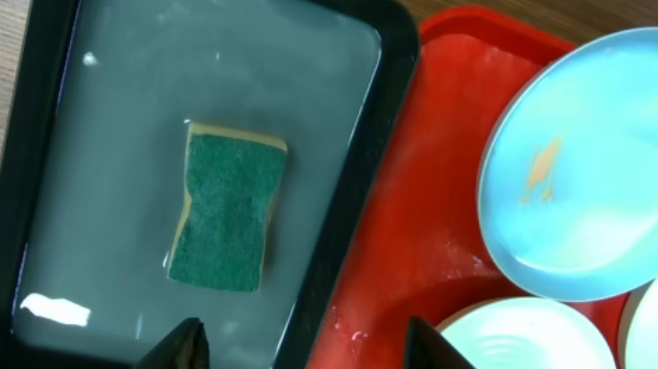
> Give the straight-line distance between the plate @ (620,137) and the tool tip. (Unit: millimetres)
306
> Give the straight-line distance between the sponge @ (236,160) and the tool tip. (Unit: millimetres)
163
> Give the straight-line distance between the red tray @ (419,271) and the tool tip. (Unit: millimetres)
234
